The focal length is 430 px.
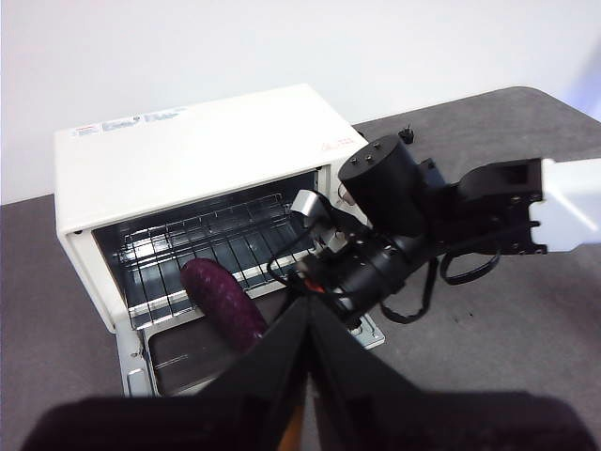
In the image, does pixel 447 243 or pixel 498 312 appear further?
pixel 498 312

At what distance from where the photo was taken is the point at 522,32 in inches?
39.76

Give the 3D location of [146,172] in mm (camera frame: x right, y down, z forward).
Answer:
(-182, -61, 482)

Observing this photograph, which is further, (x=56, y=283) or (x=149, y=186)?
(x=56, y=283)

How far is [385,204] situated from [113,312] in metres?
0.358

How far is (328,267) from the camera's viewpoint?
371 millimetres

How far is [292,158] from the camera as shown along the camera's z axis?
0.501 meters

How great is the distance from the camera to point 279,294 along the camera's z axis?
0.599 metres

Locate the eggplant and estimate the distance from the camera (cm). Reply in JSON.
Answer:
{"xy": [223, 303], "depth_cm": 46.4}

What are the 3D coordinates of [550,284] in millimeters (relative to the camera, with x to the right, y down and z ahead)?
(356, 85, 628)

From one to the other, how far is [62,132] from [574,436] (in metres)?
0.623

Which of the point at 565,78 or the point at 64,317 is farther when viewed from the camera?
the point at 565,78

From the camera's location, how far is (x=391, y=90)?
0.965 meters

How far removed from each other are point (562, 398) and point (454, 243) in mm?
291

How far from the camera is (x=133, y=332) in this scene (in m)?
0.510

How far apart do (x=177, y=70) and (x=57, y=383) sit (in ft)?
1.702

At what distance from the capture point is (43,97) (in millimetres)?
685

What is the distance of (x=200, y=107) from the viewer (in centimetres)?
59.9

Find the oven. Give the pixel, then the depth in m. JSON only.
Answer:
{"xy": [188, 141], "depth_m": 0.532}
